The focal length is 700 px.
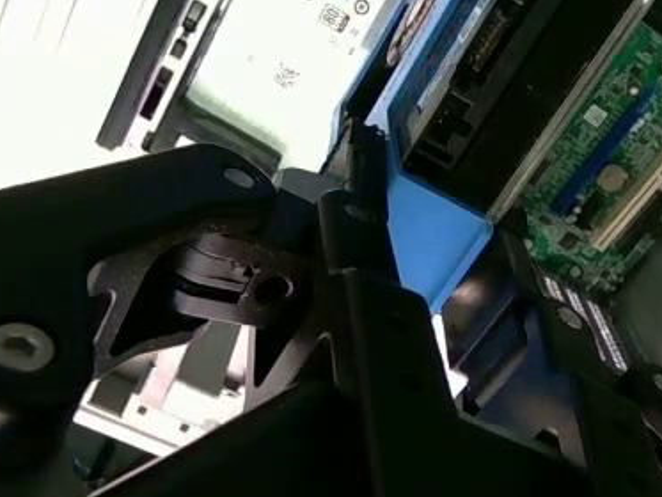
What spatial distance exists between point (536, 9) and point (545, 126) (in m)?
0.023

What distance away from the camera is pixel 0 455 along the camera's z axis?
0.219ft

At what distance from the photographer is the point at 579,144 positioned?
47.1 cm

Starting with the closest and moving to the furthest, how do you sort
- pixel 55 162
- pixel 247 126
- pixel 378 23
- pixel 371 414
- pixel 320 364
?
pixel 371 414 < pixel 320 364 < pixel 378 23 < pixel 247 126 < pixel 55 162

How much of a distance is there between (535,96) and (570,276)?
405 mm

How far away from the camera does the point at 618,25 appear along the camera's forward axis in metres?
0.135

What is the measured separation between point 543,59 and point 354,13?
185 mm

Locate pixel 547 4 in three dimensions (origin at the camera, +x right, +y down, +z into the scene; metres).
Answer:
(0.043, -0.048, 0.136)

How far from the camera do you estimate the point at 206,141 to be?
330mm

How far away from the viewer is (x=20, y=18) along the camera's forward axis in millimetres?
480

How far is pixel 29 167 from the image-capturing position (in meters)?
0.530

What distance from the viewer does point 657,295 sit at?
0.468m

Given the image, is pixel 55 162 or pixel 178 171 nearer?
pixel 178 171

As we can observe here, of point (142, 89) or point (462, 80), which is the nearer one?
point (462, 80)

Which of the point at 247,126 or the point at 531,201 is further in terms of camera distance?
the point at 531,201

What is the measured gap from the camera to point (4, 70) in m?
0.497

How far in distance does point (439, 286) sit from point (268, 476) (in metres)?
0.085

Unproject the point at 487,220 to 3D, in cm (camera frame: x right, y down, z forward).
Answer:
(3.3, -0.6, 14.6)

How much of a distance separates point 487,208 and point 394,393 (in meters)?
0.078

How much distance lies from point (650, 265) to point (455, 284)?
1.327 feet

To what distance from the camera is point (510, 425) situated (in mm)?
111

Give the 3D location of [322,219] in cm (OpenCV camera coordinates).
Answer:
(-0.1, -0.5, 11.3)

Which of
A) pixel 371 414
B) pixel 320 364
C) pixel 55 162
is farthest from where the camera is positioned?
pixel 55 162
